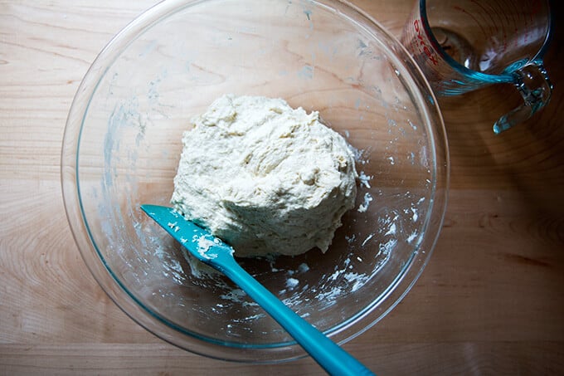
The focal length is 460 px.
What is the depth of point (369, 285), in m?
0.387
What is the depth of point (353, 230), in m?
0.410
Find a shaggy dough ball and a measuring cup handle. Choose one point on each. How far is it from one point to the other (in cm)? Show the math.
Shaggy dough ball: pixel (264, 176), depth ≈ 37.3 cm
Measuring cup handle: pixel (530, 95), depth ≈ 38.2 cm
Offset in the image plane ≈ 22.8 cm
Depth offset = 38.2 - 37.3 = 0.9 cm
Straight-line distance = √(offset in the image plane² + depth offset²) = √(22.8² + 0.9²) = 22.8 cm
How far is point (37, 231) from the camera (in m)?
0.401
